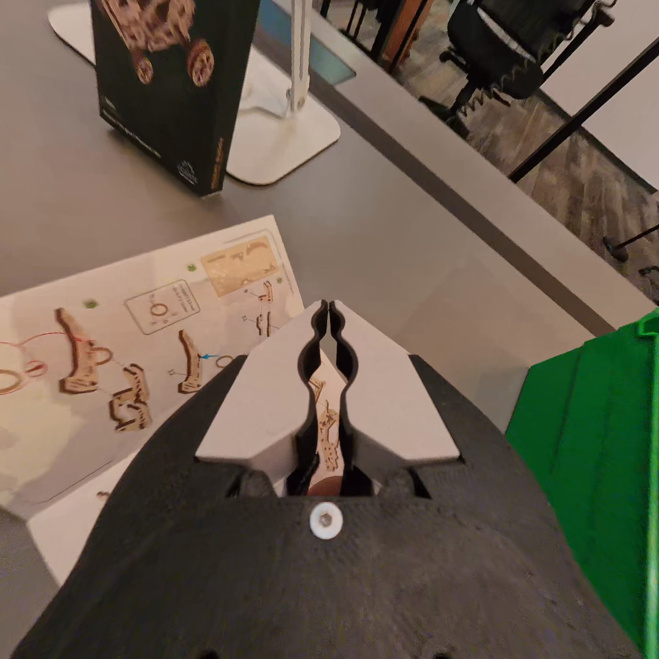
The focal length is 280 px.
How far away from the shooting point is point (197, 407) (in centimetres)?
7.5

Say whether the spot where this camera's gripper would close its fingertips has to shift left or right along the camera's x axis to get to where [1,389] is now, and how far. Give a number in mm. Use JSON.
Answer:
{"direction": "left", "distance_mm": 131}

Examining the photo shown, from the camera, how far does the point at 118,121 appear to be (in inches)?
7.83

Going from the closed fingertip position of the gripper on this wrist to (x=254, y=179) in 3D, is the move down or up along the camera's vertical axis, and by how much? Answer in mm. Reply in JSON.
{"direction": "up", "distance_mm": 116}

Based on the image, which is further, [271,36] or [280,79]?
[271,36]

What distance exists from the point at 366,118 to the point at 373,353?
37.8cm

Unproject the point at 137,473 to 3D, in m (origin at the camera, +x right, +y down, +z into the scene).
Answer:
(-0.042, 0.031, 0.060)

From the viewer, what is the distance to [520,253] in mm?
361

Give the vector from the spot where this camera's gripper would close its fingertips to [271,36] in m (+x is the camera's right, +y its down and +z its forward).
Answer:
(-0.073, -0.351, 0.193)

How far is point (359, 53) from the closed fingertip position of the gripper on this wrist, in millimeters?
482

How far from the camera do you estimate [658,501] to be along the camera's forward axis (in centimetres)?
11.9

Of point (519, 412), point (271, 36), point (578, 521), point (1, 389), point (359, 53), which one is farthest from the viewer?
point (359, 53)

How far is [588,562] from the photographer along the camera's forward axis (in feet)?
0.402

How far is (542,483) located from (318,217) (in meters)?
0.259

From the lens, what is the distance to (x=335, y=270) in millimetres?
239

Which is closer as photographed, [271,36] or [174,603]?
[174,603]

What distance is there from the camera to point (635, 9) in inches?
95.57

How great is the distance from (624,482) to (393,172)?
33.2 centimetres

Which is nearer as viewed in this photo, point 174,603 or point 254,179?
point 174,603

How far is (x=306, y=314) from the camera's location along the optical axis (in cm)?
11.8

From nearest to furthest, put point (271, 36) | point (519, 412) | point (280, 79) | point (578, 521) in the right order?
1. point (578, 521)
2. point (519, 412)
3. point (280, 79)
4. point (271, 36)

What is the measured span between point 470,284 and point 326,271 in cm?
16.8

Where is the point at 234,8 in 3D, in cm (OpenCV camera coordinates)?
(-4.6, -15.6, 13.4)

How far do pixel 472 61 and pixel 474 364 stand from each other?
167.2cm

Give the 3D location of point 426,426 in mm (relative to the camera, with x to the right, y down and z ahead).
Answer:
(25, 25, 71)

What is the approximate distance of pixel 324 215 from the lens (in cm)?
26.0

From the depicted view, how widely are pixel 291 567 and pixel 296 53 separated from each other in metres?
0.317
